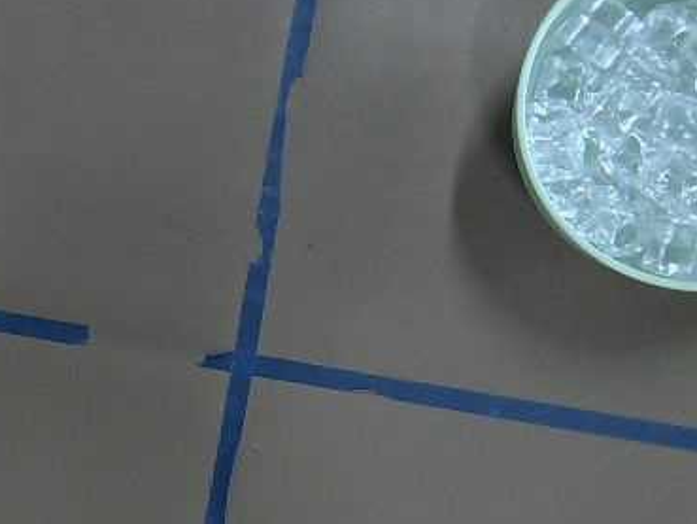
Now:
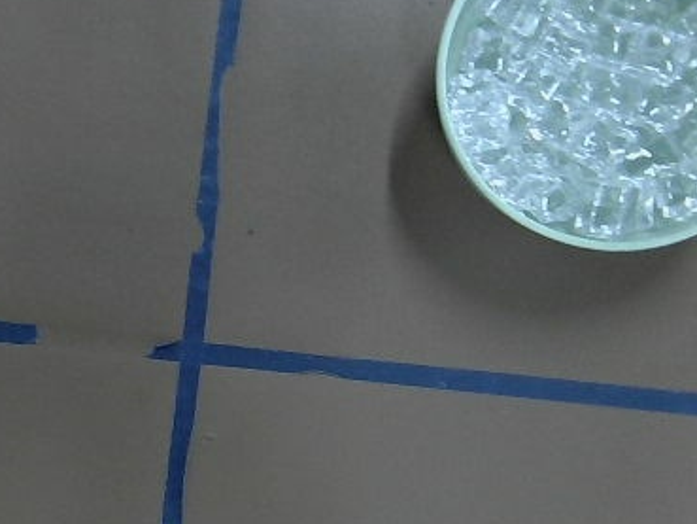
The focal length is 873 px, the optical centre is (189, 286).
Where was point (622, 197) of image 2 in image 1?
[694, 237]
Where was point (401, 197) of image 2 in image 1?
[464, 221]
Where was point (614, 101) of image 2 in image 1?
[690, 139]
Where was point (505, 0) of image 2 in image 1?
[584, 31]
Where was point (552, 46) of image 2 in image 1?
[632, 80]
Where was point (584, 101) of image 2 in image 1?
[660, 137]
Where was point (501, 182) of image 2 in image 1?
[571, 214]
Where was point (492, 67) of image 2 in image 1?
[568, 96]
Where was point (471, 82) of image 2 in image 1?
[545, 110]
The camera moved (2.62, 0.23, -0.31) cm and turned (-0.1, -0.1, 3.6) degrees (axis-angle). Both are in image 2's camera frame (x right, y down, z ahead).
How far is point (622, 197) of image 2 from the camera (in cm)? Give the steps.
Match in image 1: (694, 237)
Lens distortion: small
Without the rotation = (694, 237) rotated by (0.1, 0.1, -3.6) degrees = (692, 204)
Disparity in x = 692 - 622 = 70 px
Pixels from centre = 692 - 189 = 503 px
Depth = (focal length * move right - pixels from centre * move ahead) / disparity = (873 * 2.62 - 503 * (-0.31)) / 70 = (2287.26 - (-155.93)) / 70 = 2443.19 / 70 = 34.9 cm
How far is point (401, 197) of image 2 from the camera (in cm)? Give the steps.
Match in image 1: (464, 221)
Lens distortion: small
Without the rotation = (464, 221) rotated by (0.1, 0.1, -3.6) degrees = (461, 202)
Disparity in x = 461 - 401 = 60 px
Pixels from centre = 461 - 189 = 272 px
Depth = (focal length * move right - pixels from centre * move ahead) / disparity = (873 * 2.62 - 272 * (-0.31)) / 60 = (2287.26 - (-84.32)) / 60 = 2371.58 / 60 = 39.5 cm
